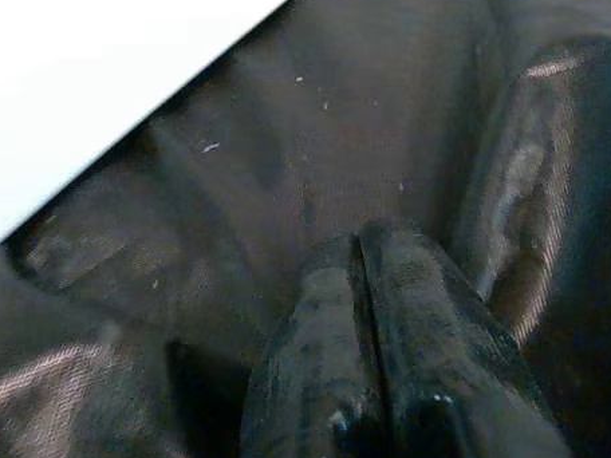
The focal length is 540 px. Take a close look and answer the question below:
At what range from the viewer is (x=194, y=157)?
0.114m

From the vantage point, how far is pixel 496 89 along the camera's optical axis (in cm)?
10.6

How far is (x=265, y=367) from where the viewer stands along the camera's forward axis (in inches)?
2.60

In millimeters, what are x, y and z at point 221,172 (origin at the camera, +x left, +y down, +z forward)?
(17, -12, 113)

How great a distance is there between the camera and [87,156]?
0.097m

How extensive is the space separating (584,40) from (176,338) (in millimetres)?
93

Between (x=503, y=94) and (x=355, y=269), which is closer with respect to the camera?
(x=355, y=269)

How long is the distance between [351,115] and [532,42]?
4.1 centimetres

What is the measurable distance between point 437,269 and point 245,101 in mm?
70

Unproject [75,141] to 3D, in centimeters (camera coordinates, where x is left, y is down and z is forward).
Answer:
(4.2, -1.6, 9.8)

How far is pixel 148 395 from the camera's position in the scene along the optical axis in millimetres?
74

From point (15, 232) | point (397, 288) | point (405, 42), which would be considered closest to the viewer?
point (397, 288)

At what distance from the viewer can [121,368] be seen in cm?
7.7

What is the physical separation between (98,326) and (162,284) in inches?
0.69

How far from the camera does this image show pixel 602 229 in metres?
0.090

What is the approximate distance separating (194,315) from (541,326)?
0.058 m

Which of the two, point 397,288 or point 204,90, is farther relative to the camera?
point 204,90

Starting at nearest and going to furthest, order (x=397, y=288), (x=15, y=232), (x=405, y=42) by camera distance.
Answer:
(x=397, y=288) < (x=15, y=232) < (x=405, y=42)

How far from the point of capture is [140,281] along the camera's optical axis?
0.099 meters

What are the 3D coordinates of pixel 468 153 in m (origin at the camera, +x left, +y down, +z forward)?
(-0.032, -0.015, 0.105)

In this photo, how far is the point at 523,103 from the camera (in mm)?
100

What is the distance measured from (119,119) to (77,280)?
3.1cm
